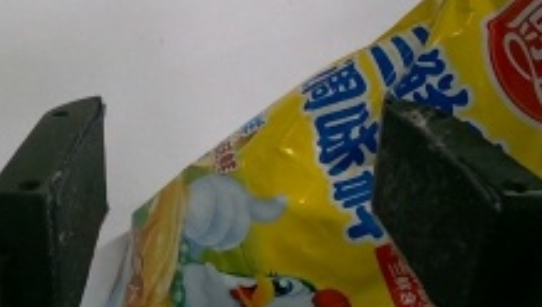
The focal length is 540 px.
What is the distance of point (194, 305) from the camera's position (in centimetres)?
16.9

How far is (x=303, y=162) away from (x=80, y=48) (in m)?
0.150

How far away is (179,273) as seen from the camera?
174 mm

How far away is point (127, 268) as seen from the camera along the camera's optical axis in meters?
0.197

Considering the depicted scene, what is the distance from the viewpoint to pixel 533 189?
0.254ft

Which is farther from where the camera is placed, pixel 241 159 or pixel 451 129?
pixel 241 159

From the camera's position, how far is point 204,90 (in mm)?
303

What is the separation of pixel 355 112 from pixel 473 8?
0.145ft

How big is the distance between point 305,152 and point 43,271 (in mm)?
109

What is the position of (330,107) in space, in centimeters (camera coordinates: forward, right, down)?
(17.6, 1.8, -1.5)

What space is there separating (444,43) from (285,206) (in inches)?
2.60

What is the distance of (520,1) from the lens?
154 mm

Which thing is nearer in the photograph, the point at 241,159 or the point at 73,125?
the point at 73,125

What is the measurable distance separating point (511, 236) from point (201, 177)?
0.118 meters

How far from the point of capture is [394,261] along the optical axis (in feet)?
0.502

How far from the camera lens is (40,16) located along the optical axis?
0.828 ft

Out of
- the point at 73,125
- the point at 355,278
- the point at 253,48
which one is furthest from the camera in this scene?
the point at 253,48

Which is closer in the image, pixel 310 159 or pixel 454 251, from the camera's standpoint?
pixel 454 251

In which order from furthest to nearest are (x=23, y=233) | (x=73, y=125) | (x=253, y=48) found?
(x=253, y=48)
(x=73, y=125)
(x=23, y=233)

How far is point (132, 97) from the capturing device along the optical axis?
0.881ft

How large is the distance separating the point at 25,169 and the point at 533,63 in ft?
0.420

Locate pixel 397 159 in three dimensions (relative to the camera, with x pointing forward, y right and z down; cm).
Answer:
(10.3, 2.2, 0.1)

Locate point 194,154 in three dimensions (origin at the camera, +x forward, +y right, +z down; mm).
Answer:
(280, -41, 1)
